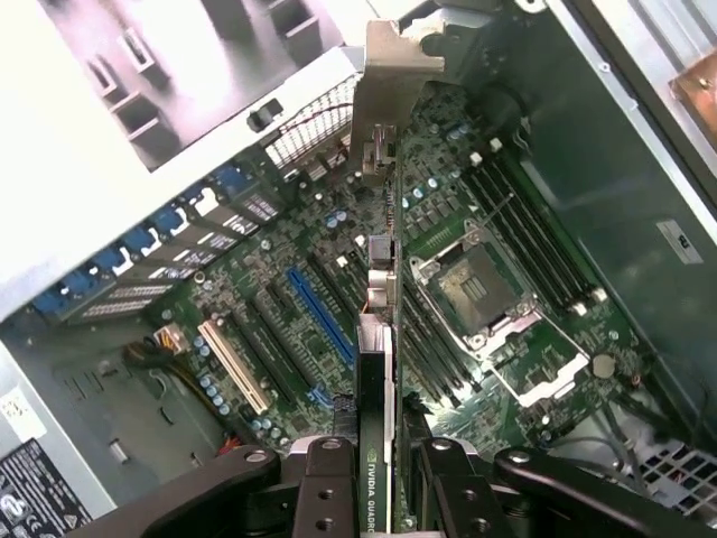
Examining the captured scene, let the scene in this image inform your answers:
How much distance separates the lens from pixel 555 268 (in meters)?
0.365

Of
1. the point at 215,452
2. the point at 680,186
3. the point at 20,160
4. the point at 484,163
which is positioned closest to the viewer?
the point at 680,186

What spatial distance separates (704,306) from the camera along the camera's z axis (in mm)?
266

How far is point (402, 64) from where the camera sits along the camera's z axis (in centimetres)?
12.2

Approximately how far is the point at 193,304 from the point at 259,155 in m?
0.156

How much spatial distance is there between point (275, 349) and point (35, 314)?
0.167 m

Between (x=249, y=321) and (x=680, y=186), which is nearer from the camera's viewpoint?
(x=680, y=186)

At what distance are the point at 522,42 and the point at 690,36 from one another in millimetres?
264

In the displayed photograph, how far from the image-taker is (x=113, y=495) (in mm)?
222

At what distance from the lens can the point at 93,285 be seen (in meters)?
0.251

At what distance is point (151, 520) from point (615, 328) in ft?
1.264

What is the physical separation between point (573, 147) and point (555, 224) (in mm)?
93

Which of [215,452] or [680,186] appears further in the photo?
[215,452]

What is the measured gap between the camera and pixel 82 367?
0.260 m

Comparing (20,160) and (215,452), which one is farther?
(20,160)

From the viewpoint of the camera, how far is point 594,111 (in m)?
0.242

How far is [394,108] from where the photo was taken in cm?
14.1

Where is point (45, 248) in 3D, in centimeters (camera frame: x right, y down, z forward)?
(-27.4, -2.3, 38.2)

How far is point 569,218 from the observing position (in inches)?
13.93

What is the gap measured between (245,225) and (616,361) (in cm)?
31.9

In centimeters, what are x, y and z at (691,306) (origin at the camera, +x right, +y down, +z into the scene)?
(21.4, 2.1, 27.9)

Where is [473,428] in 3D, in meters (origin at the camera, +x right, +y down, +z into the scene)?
(0.096, 0.128, 0.364)

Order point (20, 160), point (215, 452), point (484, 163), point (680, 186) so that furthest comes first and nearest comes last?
1. point (20, 160)
2. point (484, 163)
3. point (215, 452)
4. point (680, 186)
